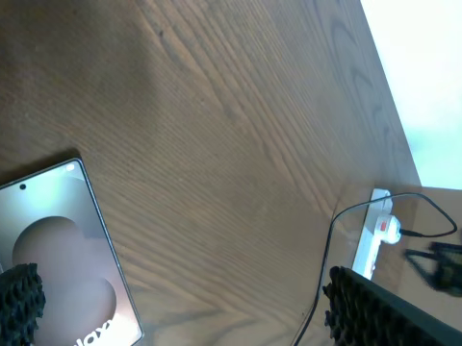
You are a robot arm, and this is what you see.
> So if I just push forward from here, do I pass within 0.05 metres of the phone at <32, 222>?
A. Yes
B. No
B
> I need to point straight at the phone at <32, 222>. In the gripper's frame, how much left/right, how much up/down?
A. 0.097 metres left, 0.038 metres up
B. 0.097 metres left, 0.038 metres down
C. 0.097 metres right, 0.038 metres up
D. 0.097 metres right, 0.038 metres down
B
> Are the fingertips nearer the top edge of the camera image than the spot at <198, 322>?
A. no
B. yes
B
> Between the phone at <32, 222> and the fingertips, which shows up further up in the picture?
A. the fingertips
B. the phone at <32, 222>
B
